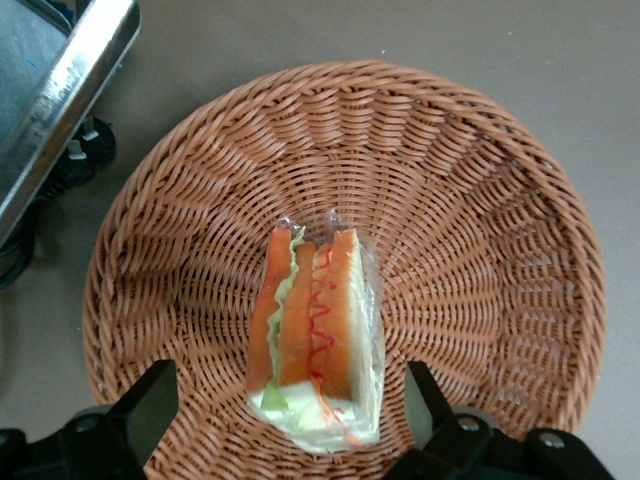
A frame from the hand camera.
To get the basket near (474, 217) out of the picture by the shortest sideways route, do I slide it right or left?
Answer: Right
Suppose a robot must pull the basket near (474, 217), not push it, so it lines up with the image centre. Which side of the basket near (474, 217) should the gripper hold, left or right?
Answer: Left
